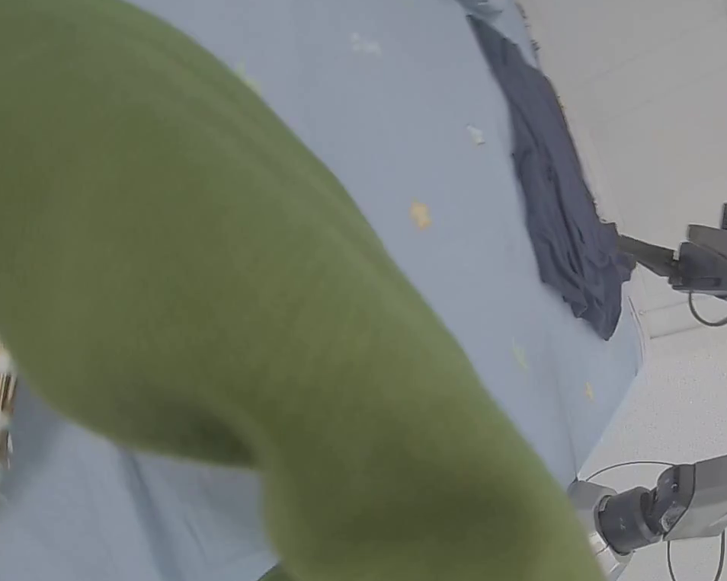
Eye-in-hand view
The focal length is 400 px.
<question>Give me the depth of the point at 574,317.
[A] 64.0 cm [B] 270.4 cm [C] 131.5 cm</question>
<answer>A</answer>
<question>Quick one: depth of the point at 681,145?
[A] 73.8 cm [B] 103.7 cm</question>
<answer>A</answer>
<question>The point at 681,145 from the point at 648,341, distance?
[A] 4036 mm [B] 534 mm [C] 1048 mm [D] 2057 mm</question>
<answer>B</answer>
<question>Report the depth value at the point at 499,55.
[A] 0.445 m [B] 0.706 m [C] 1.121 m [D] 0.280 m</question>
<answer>B</answer>
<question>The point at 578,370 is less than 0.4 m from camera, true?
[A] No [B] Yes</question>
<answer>A</answer>
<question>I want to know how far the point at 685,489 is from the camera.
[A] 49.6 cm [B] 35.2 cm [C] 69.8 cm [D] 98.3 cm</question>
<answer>B</answer>
